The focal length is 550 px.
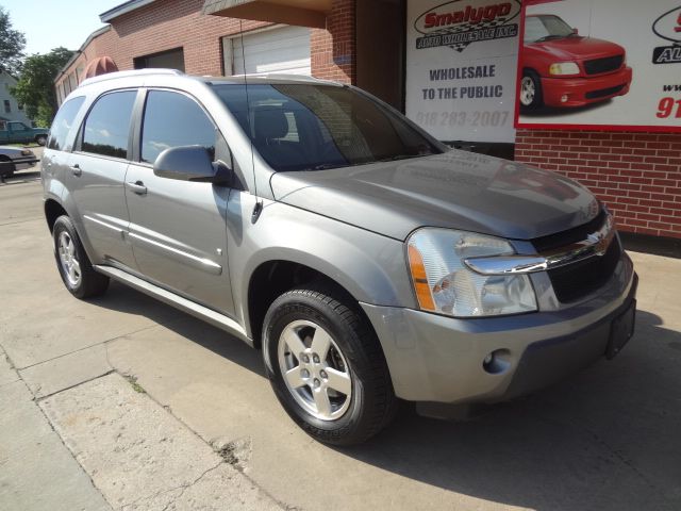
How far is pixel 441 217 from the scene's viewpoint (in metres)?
2.28

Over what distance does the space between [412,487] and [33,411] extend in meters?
2.20

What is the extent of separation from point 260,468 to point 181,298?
1.35 m

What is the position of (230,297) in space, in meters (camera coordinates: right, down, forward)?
(-0.61, 0.23, 3.04)

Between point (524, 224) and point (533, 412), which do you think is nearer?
point (524, 224)

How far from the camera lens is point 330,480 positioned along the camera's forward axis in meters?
2.47

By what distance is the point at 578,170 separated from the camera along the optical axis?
5.98m

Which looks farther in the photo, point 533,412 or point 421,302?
point 533,412

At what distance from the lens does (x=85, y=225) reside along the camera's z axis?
436cm

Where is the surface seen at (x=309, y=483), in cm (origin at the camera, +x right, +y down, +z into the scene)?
(-14, 102, 245)

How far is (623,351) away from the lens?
11.6 feet

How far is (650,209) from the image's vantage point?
5531mm

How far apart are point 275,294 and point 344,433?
841 millimetres

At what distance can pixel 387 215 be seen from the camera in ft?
7.59

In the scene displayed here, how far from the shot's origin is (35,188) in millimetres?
13672

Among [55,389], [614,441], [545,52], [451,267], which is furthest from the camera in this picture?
[545,52]

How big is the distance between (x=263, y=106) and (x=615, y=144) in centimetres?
411

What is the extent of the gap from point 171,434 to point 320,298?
1.14 meters

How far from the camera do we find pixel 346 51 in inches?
331

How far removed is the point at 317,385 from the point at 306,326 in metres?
0.30

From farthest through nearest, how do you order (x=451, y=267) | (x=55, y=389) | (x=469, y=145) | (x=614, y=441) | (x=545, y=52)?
(x=469, y=145) → (x=545, y=52) → (x=55, y=389) → (x=614, y=441) → (x=451, y=267)

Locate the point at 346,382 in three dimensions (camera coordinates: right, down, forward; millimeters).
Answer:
(27, 581, 2506)
